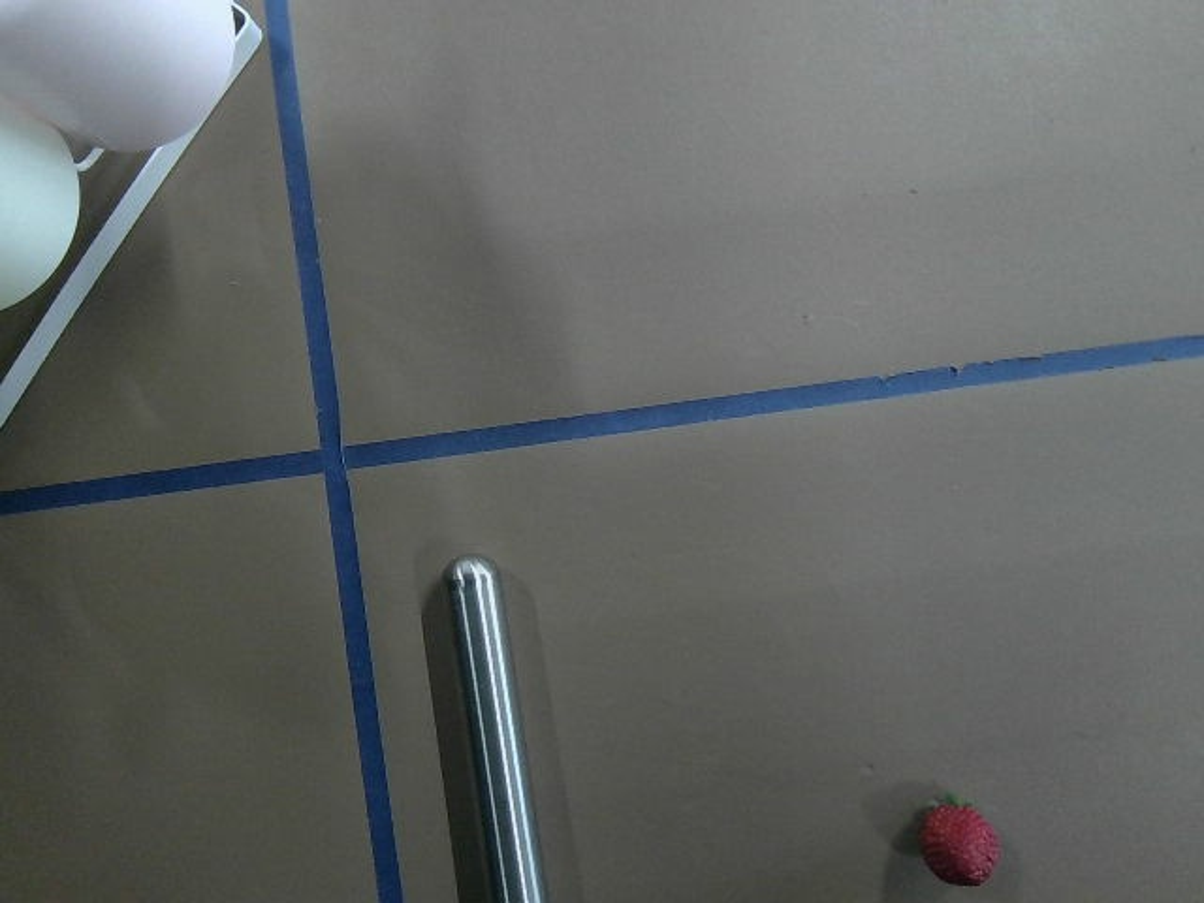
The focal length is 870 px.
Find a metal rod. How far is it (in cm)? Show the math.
Position in the image: (475, 584)
Edge pixels: (473, 734), (520, 727)
Apparent span = √((520 - 473)² + (734 - 727)²) = 48 px
Real span ≈ 1.8 cm
Depth = focal length × real span / apparent span = 870 × 1.8 / 48 = 32.6 cm
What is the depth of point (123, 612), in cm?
36.2
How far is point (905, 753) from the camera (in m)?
0.367
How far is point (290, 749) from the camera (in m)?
0.362
